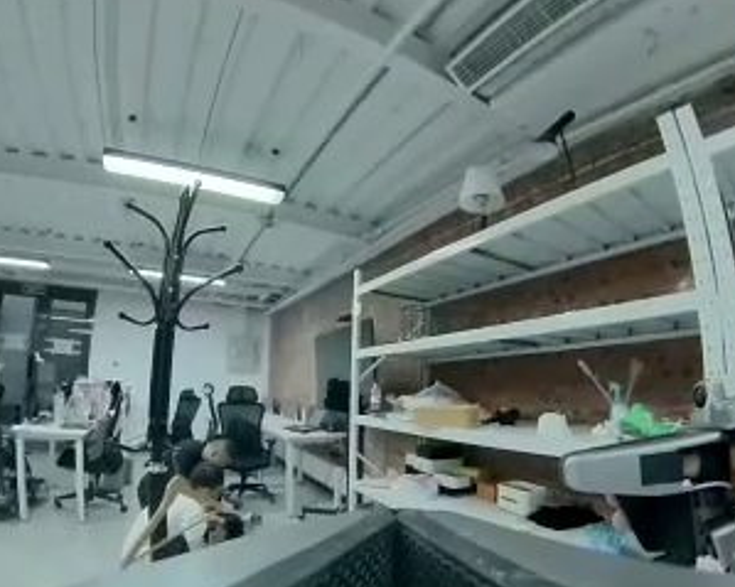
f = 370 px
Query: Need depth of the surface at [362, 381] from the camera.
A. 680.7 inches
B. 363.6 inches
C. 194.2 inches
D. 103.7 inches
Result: D
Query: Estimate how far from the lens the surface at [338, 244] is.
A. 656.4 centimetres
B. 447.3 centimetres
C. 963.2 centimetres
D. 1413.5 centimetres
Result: B
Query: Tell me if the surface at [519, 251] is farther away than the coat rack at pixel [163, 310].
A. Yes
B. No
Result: A
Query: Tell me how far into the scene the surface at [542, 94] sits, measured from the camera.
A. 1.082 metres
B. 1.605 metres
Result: B
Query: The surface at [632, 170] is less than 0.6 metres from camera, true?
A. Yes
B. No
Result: B
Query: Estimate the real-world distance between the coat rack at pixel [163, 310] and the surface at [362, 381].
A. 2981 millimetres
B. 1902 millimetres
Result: B
